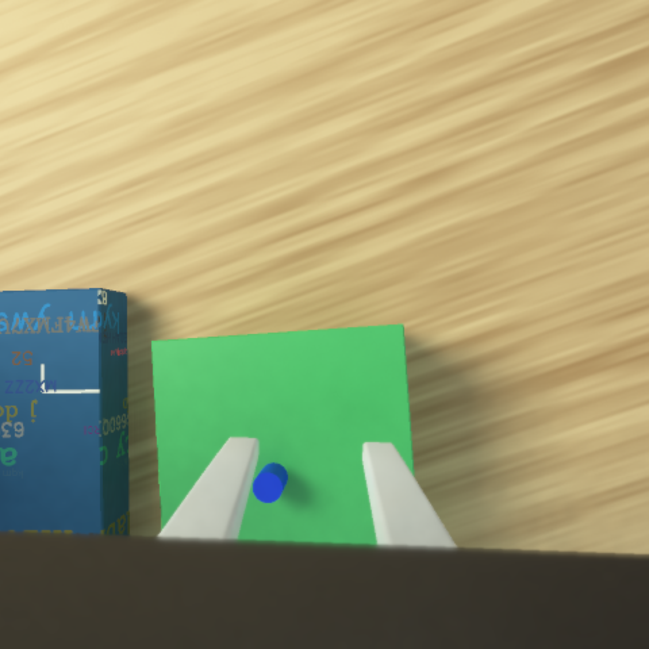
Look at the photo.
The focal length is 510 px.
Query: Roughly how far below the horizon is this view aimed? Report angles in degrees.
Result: 86
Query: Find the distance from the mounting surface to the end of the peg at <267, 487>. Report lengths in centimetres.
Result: 1.3
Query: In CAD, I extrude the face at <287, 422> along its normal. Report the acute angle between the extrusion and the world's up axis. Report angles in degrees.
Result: 0
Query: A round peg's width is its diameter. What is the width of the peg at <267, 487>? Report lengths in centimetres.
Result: 0.9
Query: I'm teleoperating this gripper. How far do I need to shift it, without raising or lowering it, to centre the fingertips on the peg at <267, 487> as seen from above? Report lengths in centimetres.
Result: 2.8
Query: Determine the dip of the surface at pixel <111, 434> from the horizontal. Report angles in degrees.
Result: 90
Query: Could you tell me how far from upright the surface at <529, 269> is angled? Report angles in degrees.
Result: 90
